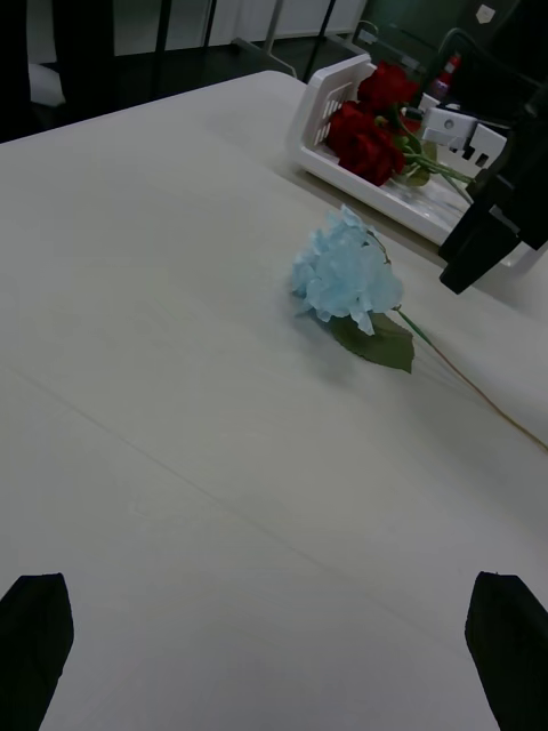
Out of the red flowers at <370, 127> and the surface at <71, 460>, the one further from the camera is the red flowers at <370, 127>.
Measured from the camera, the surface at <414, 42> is 462.4 cm away.
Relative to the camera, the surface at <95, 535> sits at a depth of 24.7 cm.
